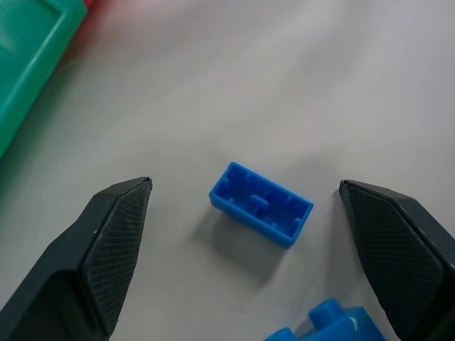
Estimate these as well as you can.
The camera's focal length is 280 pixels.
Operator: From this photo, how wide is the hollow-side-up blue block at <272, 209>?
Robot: 1.7 centimeters
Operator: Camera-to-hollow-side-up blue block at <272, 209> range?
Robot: 9.8 centimeters
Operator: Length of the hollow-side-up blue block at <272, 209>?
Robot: 3.1 centimeters
